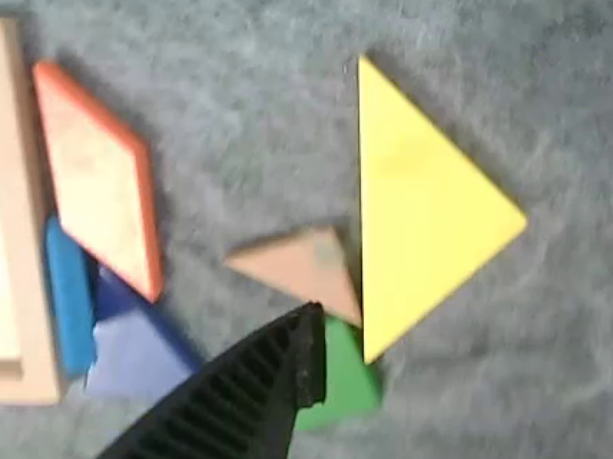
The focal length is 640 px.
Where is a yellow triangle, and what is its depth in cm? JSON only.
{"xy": [437, 218], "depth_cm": 19.5}
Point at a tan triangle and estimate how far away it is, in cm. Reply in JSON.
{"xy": [304, 266], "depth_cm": 20.3}
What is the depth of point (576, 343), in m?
0.217
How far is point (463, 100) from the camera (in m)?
0.189
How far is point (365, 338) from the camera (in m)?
0.209
